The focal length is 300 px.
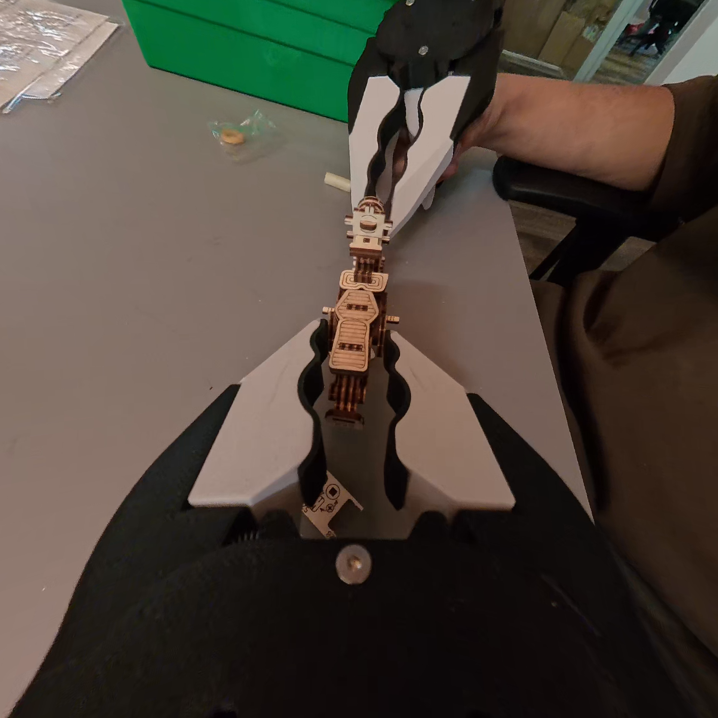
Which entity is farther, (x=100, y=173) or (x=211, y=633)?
(x=100, y=173)

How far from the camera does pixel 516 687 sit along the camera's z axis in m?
0.039

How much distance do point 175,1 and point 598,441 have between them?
503mm

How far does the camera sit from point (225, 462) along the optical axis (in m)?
0.071

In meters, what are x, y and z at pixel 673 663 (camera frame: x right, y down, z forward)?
(0.206, 0.200, 0.198)

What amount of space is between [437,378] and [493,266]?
211 mm

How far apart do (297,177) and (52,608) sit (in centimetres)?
31.2

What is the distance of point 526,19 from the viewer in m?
2.864

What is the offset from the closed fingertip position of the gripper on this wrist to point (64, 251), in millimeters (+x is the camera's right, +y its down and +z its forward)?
(-188, -54, 40)

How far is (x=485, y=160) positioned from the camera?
35.8 cm

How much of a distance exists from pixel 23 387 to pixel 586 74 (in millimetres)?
4249

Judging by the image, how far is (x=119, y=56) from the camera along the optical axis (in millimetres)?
315

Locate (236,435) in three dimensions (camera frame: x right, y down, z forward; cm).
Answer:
(-3.2, 2.0, 7.8)

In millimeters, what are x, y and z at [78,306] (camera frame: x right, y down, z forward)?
(-164, -31, 176)

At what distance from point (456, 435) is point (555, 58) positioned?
464.8 cm

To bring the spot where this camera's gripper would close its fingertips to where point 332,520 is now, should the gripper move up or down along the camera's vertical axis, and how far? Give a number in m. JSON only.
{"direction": "down", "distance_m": 0.094}

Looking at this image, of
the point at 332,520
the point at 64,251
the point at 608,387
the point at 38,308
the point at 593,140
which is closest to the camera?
the point at 332,520

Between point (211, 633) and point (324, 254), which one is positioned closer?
point (211, 633)

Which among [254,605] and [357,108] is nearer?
[254,605]

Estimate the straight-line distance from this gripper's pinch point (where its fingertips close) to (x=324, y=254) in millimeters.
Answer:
110

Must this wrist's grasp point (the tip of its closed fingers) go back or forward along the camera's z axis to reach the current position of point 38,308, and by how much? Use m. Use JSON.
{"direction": "forward", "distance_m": 0.019}

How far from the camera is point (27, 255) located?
7.31 inches

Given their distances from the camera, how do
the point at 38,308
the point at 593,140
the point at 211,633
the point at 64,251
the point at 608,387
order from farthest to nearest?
the point at 593,140
the point at 608,387
the point at 64,251
the point at 38,308
the point at 211,633

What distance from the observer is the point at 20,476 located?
0.134m

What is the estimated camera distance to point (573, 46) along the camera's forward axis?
2924mm

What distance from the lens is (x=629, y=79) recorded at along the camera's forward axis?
10.043 ft

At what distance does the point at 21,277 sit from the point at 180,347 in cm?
10.3
